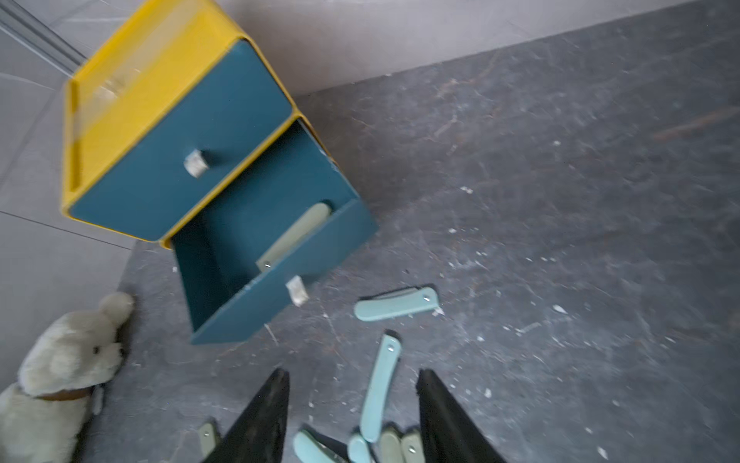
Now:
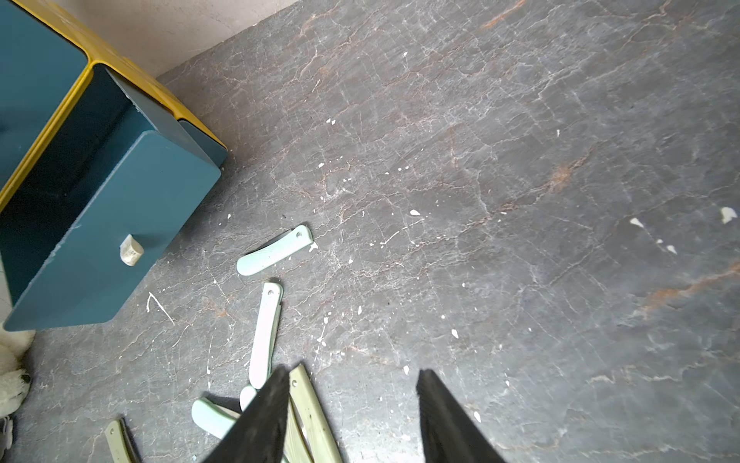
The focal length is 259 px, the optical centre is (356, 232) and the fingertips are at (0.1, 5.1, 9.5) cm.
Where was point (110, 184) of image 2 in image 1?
[315, 238]
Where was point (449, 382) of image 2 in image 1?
out of view
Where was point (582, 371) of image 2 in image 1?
out of view
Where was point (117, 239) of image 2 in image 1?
[286, 278]
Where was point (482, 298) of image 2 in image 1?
[639, 425]
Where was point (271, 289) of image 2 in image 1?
[391, 343]
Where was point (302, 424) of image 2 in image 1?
out of view
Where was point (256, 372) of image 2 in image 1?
[368, 425]
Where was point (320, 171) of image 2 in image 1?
[451, 236]
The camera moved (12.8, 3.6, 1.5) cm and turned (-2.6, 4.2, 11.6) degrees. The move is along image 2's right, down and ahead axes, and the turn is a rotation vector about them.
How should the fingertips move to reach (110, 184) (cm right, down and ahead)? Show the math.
In image 1: (315, 238)
Lens distortion: small
With the camera's turn undone = (315, 238) rotated by (2.6, -4.2, -11.6) degrees = (296, 236)
Shift in x = 296 - 110 = 186 px
Pixels from centre = 296 - 356 = -60 px
Depth = (focal length · move right - pixels from centre · move ahead) / shift = (259 · 12.8 - (-60) · 1.5) / 186 = (3315.2 - (-90)) / 186 = 3405.2 / 186 = 18.3 cm
Right of the camera ≈ -17.4 cm
Down from the camera ≈ -3.2 cm
From the fingertips = (right, down, depth) - fingertips = (-17.4, -3.2, 18.3) - (0.1, 5.1, 9.5) = (-17.5, -8.3, 8.8) cm
Would the fingertips close on that exact spot? no
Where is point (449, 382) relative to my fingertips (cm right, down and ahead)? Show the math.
In image 1: out of view, so can't triangulate
Depth by eye ≈ 20.8 cm
Right of the camera ≈ 7.5 cm
Down from the camera ≈ 11.3 cm
From the fingertips = (right, down, depth) - fingertips = (7.5, 11.3, 20.8) - (0.1, 5.1, 9.5) = (7.4, 6.2, 11.3) cm
Would the fingertips close on that exact spot? no
